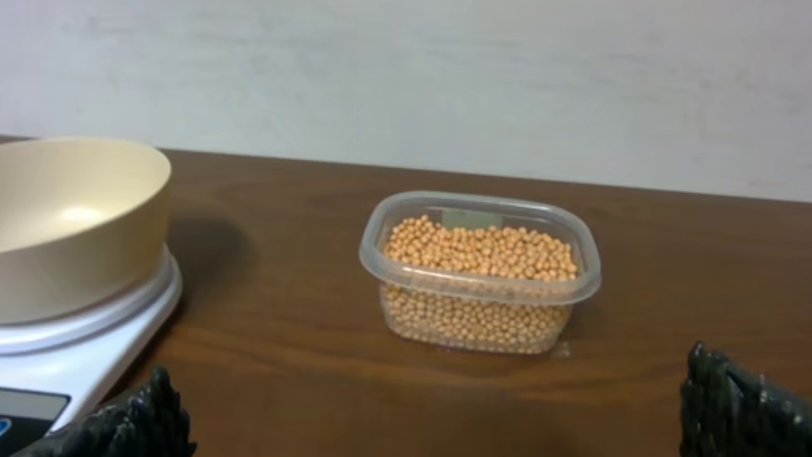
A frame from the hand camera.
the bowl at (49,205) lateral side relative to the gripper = left
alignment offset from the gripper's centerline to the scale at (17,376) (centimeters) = left 22.8, then down 12.0
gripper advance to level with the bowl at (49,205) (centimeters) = 28.1
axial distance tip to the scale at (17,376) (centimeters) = 14.9
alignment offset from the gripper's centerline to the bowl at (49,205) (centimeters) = left 28.5, then down 6.9
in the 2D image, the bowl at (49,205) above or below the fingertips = above
